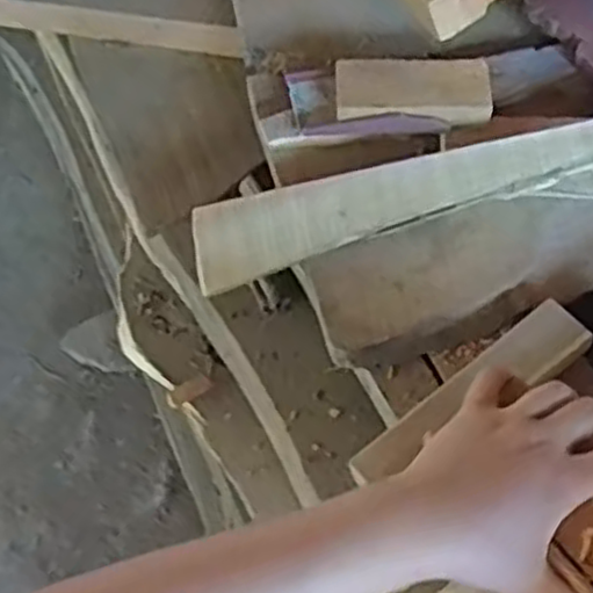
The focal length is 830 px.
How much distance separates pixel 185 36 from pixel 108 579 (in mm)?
529

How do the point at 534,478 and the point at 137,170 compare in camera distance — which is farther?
the point at 137,170

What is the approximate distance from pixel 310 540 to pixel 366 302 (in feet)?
0.759

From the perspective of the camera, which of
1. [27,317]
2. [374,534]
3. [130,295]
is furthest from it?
[27,317]

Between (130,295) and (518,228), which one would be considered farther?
(130,295)

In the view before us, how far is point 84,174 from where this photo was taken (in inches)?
44.26

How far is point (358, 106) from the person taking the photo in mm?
586

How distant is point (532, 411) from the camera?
413mm

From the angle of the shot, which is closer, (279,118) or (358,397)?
(279,118)

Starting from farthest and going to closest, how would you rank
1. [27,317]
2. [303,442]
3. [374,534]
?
[27,317] > [303,442] > [374,534]

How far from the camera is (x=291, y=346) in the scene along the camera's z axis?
0.731 meters

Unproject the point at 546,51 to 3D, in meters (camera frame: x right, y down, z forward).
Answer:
(0.193, -0.189, 0.619)

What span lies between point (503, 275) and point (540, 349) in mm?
69

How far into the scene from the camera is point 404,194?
1.845 ft

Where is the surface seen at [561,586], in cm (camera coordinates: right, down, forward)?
(13.0, 14.3, 39.8)

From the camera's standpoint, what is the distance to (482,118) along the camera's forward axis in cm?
58.0

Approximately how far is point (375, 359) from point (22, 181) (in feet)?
4.594

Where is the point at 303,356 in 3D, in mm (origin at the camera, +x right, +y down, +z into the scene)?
(9, 51, 721)

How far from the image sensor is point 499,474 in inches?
15.37

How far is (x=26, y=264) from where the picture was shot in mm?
1684

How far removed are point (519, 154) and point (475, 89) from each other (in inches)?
2.36

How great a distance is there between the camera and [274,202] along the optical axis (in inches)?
22.87

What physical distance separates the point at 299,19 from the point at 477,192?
0.773 ft
